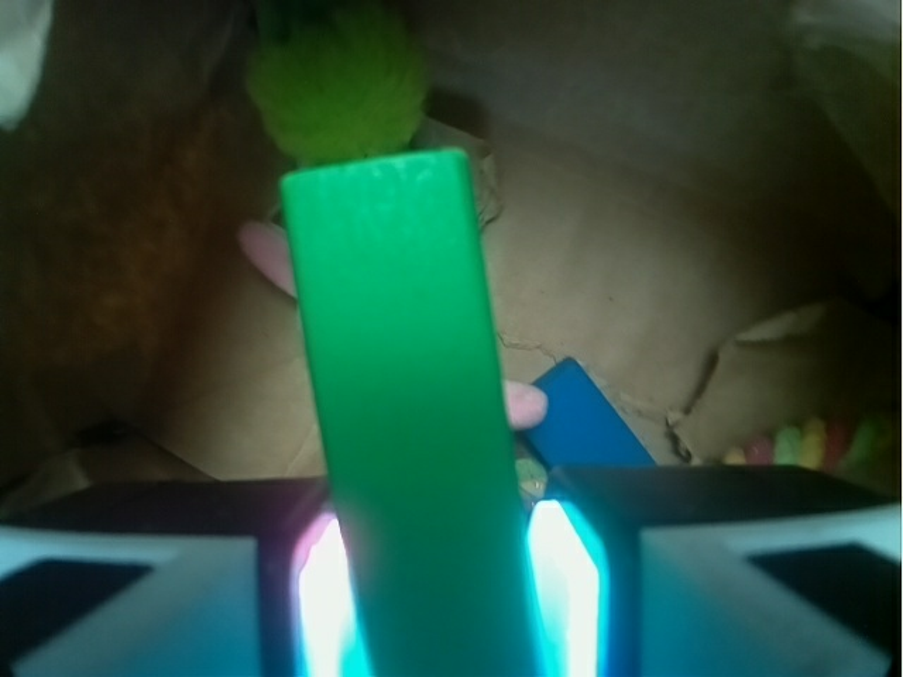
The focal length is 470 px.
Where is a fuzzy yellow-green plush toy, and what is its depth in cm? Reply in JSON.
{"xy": [339, 79], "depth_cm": 12.1}
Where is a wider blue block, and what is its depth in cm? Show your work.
Pixel: (584, 418)
Endpoints: (543, 462), (613, 407)
Span in the image = sqrt((613 - 543)^2 + (462 - 407)^2) = 89 px
Actual span ≈ 3.2 cm
Distance from the camera = focal length * actual span / span in the image = 470 * 3.2 / 89 = 16.9 cm
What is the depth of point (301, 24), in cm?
11.4
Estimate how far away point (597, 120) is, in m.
0.164
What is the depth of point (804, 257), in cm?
17.0
